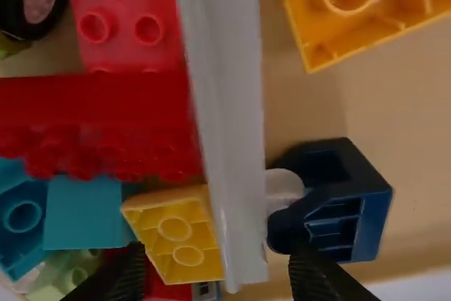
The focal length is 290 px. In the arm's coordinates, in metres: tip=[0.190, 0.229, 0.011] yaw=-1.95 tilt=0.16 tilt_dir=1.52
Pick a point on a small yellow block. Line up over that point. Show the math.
Small yellow block: pixel (177, 232)
Going straight down, the gripper lands at: (219, 253)
Error right in the picture ≈ -0.017 m
Error up in the picture ≈ -0.004 m
Picture right, in the arm's axes = (cos(yaw), sin(yaw)) = (cos(-1.95), sin(-1.95)) = (-0.370, -0.929)
Picture up, in the arm's axes = (-sin(yaw), cos(yaw)) = (0.929, -0.370)
Move = error right × picture right + error up × picture up = -0.017 × (-0.370, -0.929) + (-0.004) × (0.929, -0.370) = (0.003, 0.017) m
New position = tip + move = (0.190, 0.229) + (0.003, 0.017) = (0.193, 0.246) m
Distance to move = √(0.003² + 0.017²) = 0.017 m
Lined up to begin with (within 0.02 m)? 0.017 < 0.02, so yes
